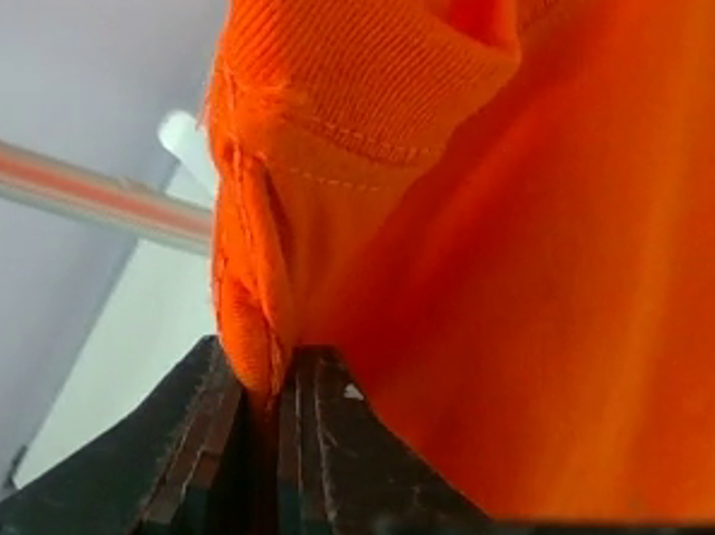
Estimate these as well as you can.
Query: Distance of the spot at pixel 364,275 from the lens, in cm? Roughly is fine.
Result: 14 cm.
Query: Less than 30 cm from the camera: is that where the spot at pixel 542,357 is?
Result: Yes.
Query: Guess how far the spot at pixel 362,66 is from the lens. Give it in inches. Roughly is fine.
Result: 5 in.
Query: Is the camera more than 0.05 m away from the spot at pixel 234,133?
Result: Yes.
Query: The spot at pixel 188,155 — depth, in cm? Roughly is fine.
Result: 61 cm.
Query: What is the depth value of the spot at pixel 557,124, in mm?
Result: 161 mm.
